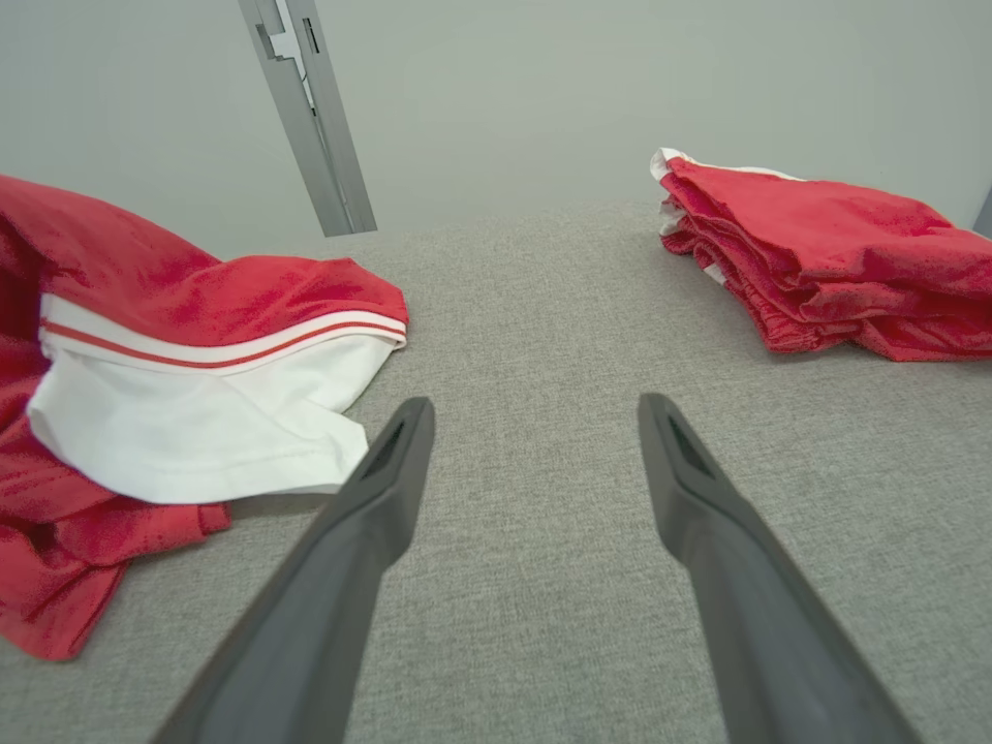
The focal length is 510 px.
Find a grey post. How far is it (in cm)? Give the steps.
Position in the image: (309, 115)
Edge pixels: (282, 122), (341, 105)
Span in the image = √((341 − 282)² + (122 − 105)²) = 61 px
Physical span ≈ 7.7 cm
Distance = focal length × physical span / span in the image = 510 × 7.7 / 61 = 64.4 cm
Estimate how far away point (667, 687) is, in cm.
14.3
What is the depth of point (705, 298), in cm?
27.8
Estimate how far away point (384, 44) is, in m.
0.58
